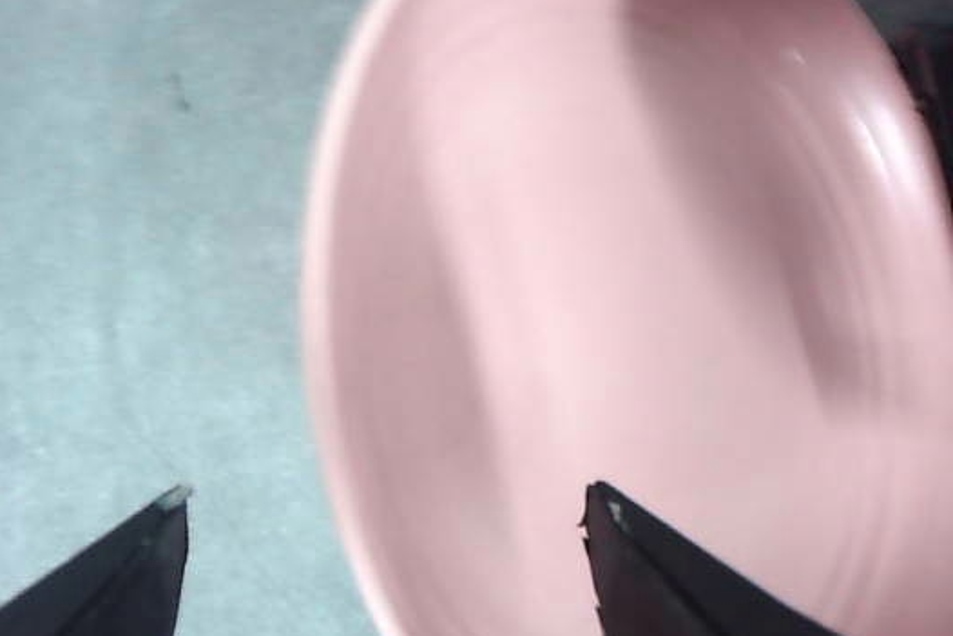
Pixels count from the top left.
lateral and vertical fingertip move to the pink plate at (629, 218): right: 68 millimetres, up: 14 millimetres
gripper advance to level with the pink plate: 126 millimetres
